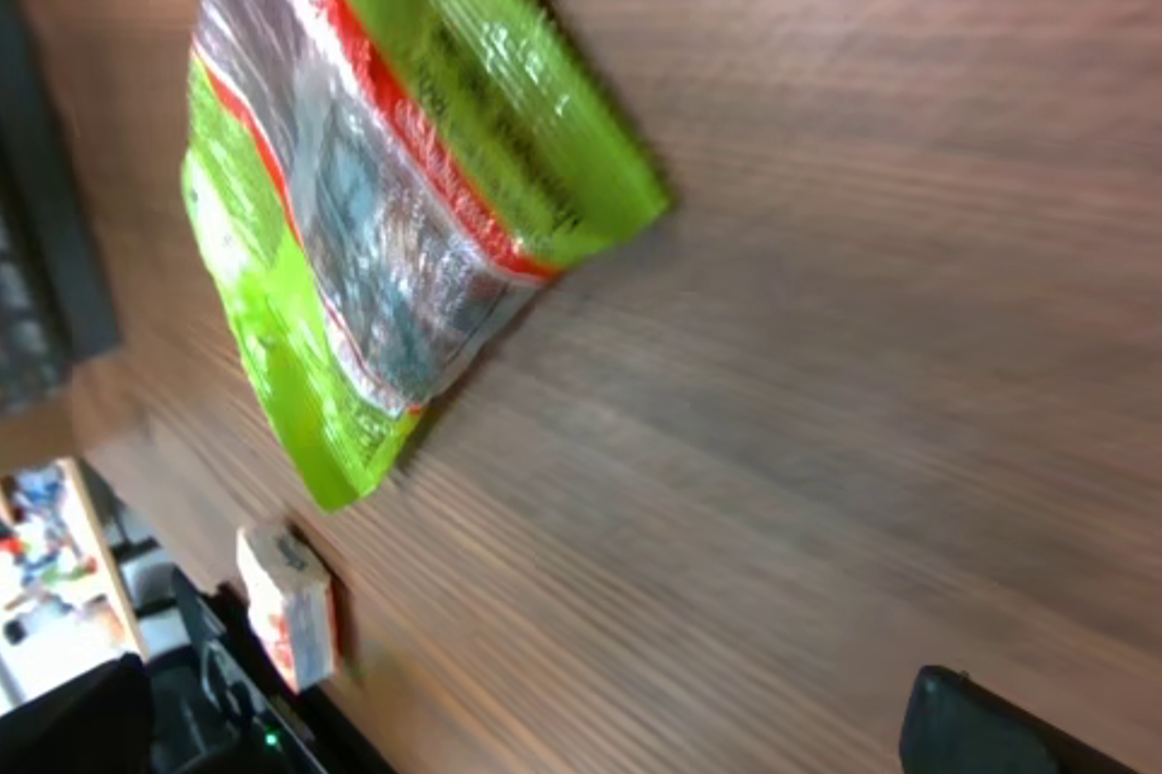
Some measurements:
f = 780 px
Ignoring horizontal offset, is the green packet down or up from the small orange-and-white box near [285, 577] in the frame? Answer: Up
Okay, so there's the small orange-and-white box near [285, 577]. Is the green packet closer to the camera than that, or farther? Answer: Closer
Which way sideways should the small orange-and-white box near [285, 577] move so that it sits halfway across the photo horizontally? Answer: Right
